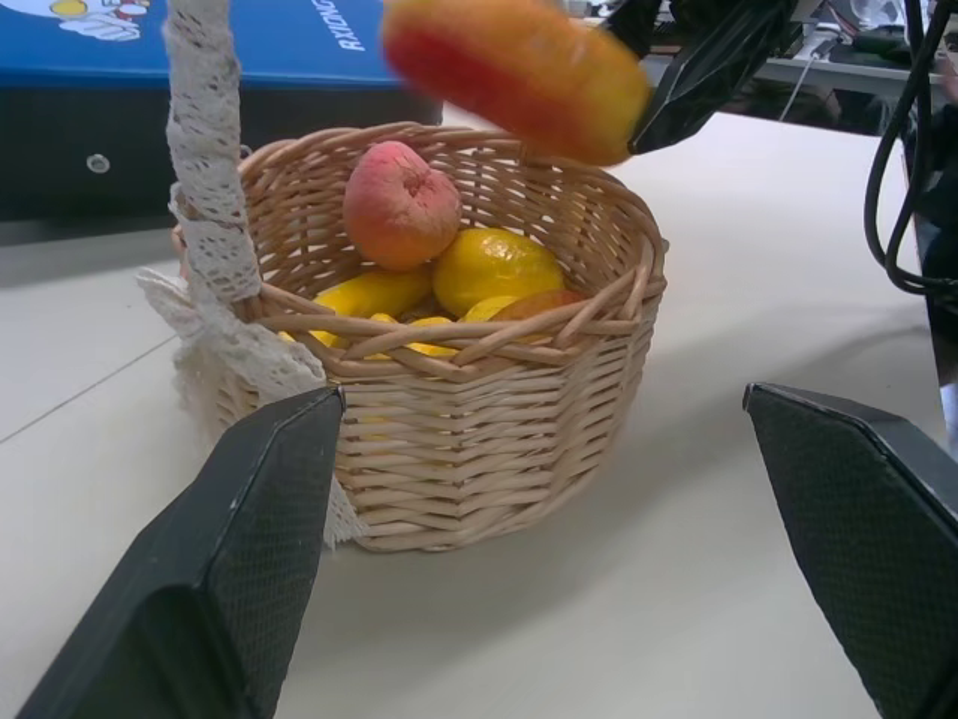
I'd like to know the width of the peach near (400, 202).
A. 10cm B. 6cm
-> B. 6cm
How far away does the basket near (470, 442) sit from the point where this was shot?
A. 19cm B. 13cm
-> A. 19cm
